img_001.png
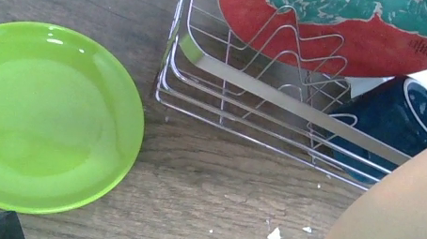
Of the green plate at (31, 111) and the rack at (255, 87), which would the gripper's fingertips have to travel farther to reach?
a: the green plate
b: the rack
a

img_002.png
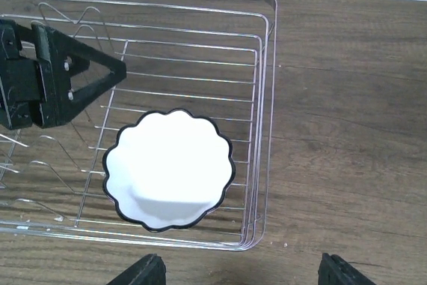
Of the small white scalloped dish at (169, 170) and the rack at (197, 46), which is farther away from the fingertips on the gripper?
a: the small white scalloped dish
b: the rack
b

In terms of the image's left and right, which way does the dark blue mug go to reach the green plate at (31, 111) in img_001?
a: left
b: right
a

